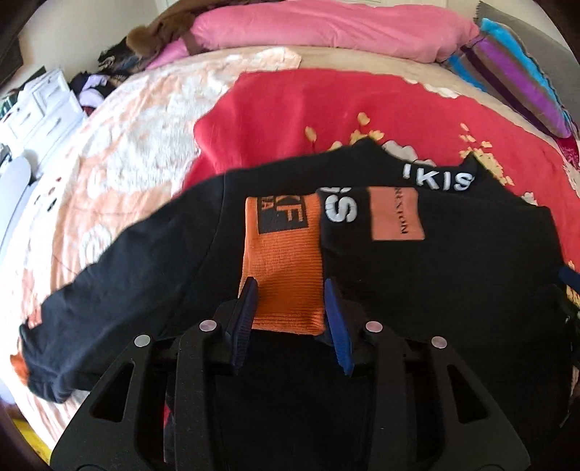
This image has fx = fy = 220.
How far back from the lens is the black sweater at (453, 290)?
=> It's 11.6cm away.
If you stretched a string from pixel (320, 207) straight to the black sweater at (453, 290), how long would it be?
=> Looks like 10.8cm.
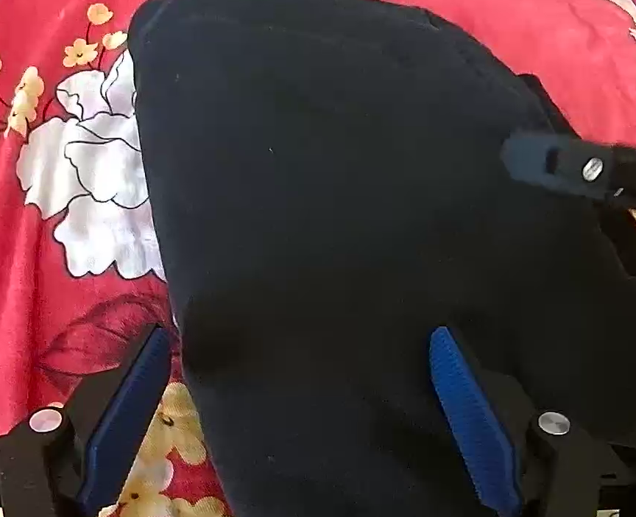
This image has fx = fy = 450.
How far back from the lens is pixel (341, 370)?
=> It's 12.4cm away.
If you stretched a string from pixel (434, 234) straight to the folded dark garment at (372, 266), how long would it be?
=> Looks like 2.4cm.
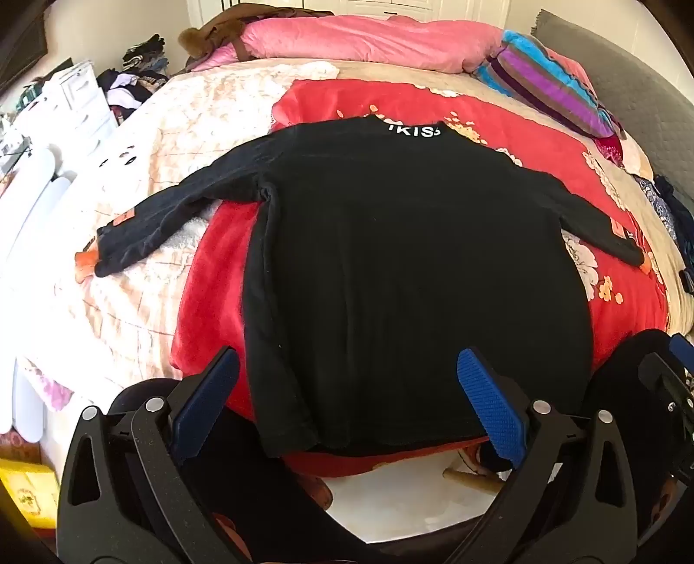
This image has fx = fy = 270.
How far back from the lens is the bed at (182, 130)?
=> It's 42.3cm away.
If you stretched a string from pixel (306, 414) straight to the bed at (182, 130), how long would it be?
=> Looks like 57.3cm.
